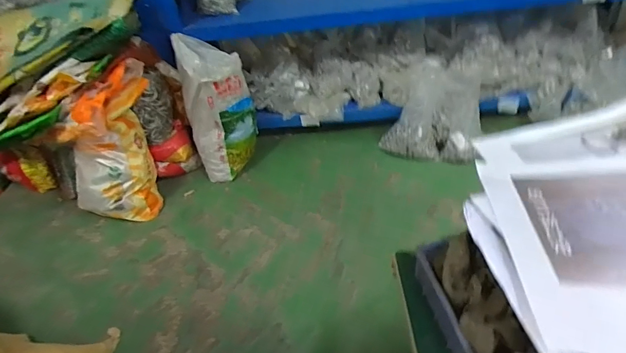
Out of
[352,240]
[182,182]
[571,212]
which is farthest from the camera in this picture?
[182,182]

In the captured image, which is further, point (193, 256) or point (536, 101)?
point (536, 101)

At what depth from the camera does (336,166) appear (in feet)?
5.59

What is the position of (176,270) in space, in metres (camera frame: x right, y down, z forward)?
(-0.538, 0.370, 1.587)

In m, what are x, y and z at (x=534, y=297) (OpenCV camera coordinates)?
(0.166, 0.090, 0.301)

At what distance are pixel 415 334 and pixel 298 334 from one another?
86.0cm

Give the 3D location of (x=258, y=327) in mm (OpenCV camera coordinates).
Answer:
(-168, 462, 1232)

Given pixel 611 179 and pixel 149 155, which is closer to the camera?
pixel 611 179

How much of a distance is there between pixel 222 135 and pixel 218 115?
0.09 m

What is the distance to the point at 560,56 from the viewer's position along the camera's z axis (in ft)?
5.60

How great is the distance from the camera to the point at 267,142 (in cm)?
183.2

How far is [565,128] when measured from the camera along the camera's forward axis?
1.523 ft

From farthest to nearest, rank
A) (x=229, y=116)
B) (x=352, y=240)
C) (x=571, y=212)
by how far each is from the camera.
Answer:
(x=229, y=116), (x=352, y=240), (x=571, y=212)

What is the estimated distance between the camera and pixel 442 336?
1.264 ft

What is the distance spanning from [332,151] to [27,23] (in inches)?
47.60

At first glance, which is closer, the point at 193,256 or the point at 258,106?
the point at 193,256

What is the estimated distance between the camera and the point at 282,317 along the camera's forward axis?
1247mm

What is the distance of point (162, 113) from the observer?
5.649 feet

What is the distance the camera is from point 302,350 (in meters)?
1.15

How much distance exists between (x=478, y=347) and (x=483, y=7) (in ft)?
5.62

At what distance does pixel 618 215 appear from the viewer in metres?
0.36

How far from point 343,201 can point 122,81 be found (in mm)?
908

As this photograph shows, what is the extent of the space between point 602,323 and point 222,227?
1.39 metres
